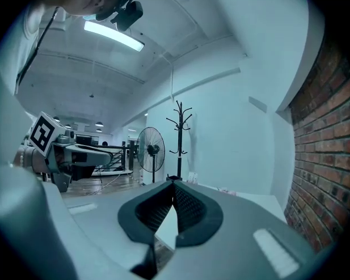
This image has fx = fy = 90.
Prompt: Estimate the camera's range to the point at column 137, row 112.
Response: Estimated at 253.5 centimeters.

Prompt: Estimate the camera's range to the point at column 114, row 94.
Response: Estimated at 305.3 centimeters.

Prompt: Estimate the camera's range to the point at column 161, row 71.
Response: Estimated at 193.2 centimeters.

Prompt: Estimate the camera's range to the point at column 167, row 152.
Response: Estimated at 150.1 centimeters.

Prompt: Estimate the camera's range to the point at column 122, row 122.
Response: Estimated at 370.6 centimeters.

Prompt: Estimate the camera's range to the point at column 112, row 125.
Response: Estimated at 451.1 centimeters.

